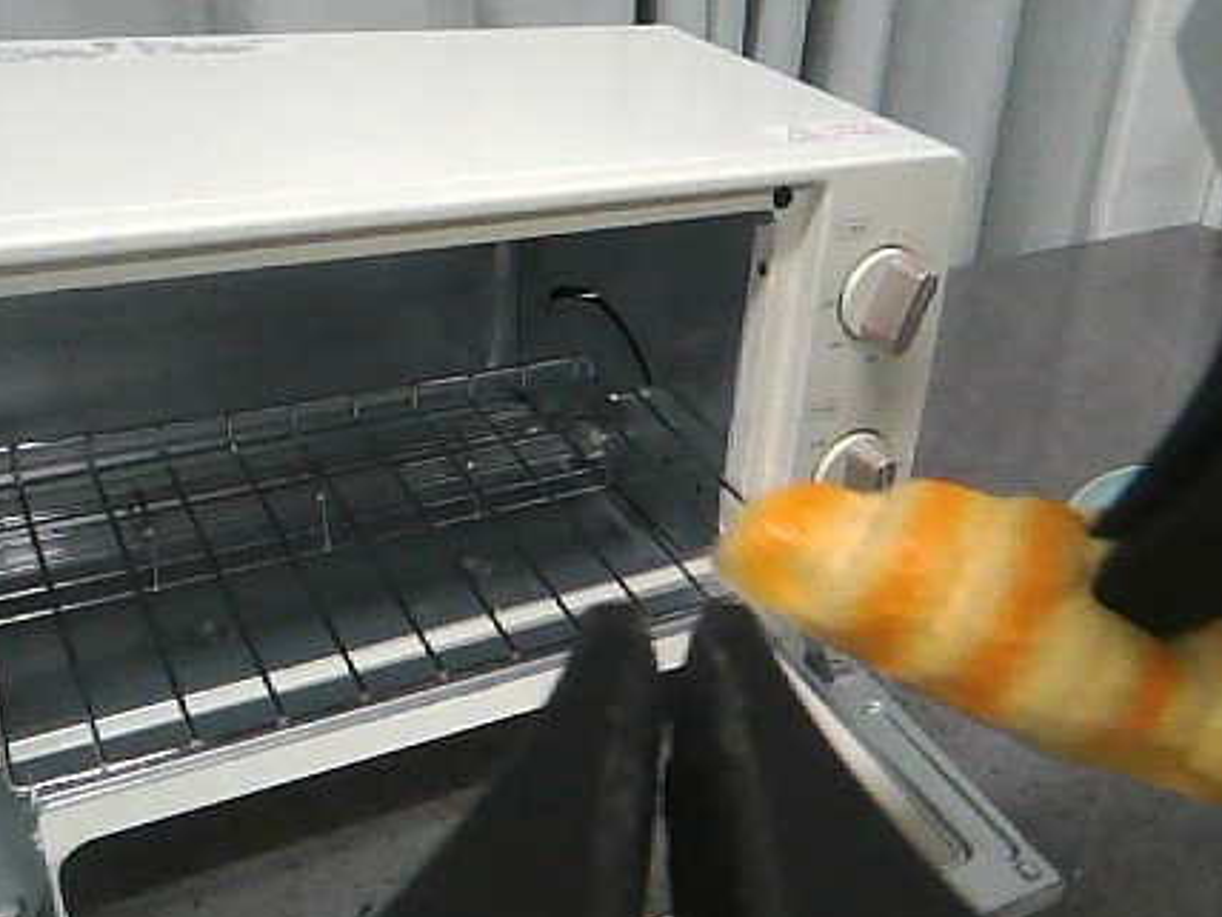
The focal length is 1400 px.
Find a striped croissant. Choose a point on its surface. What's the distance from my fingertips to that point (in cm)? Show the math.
Where the fingertips would meet: at (670, 706), depth ≈ 11.6 cm
Striped croissant: at (943, 584), depth ≈ 30.7 cm
Ahead = object depth − fingertip depth = 30.7 − 11.6 = 19.1 cm
Right of the fingertips ≈ 5.9 cm
Down from the fingertips ≈ 2.8 cm
Distance = √(ahead² + right² + down²) = √(19.1² + 5.9² + 2.8²) = 20.2 cm
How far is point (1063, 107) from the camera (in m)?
1.01
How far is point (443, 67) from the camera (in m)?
0.53
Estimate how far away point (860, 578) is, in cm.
31.2
